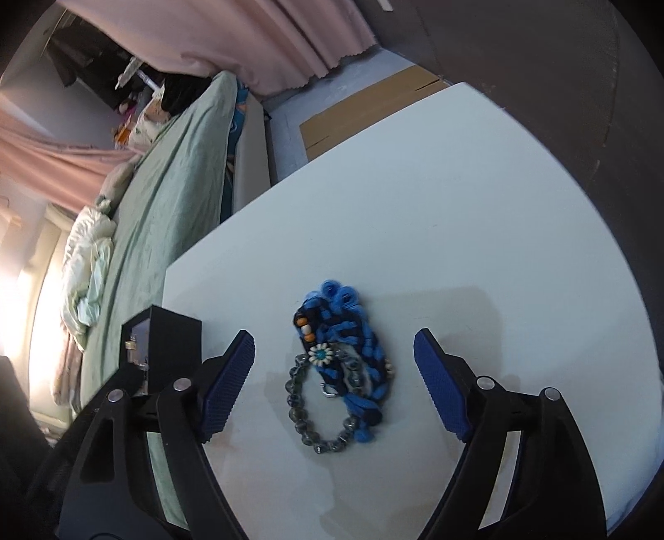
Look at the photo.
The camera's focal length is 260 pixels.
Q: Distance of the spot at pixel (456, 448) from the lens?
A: I'd say 9.7 cm.
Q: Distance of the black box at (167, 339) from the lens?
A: I'd say 18.9 cm.
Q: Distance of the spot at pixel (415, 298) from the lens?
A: I'd say 14.2 cm.
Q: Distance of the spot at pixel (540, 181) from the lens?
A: I'd say 11.7 cm.
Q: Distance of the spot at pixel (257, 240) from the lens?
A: I'd say 23.3 cm.
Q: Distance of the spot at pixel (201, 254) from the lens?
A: I'd say 28.1 cm.
